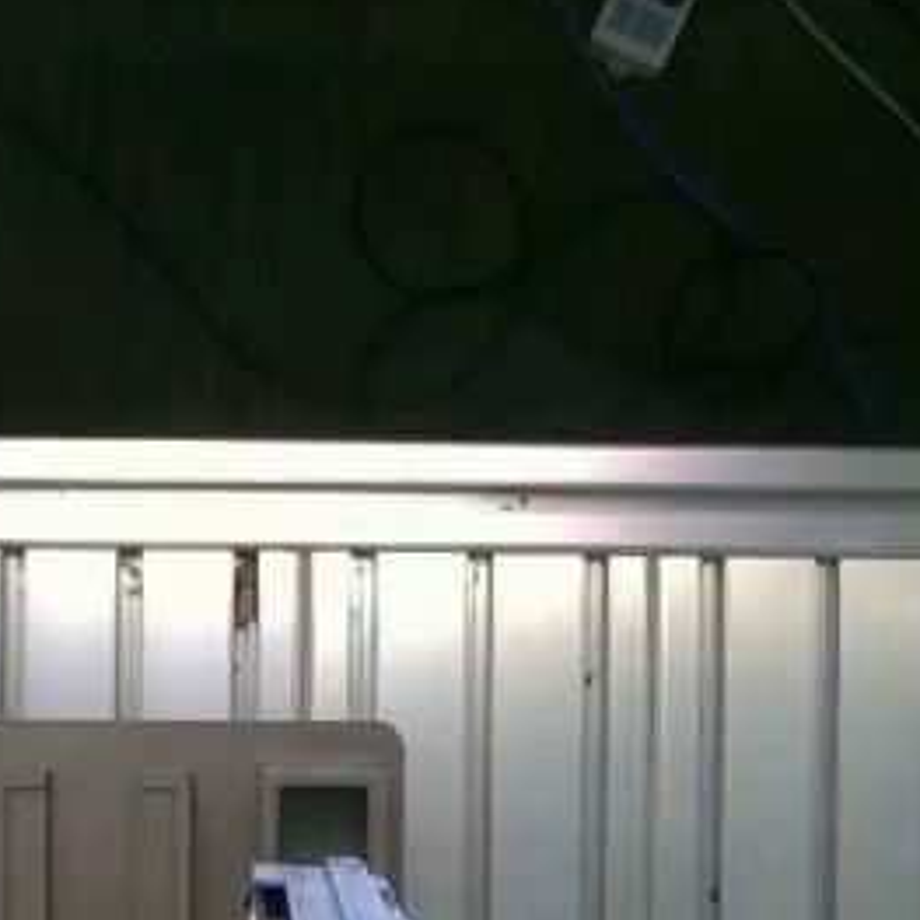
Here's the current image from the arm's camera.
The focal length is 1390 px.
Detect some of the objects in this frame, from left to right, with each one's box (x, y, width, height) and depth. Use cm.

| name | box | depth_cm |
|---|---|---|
| black cable | [350, 119, 465, 287] | 131.4 |
| black cable | [353, 301, 172, 119] | 131.2 |

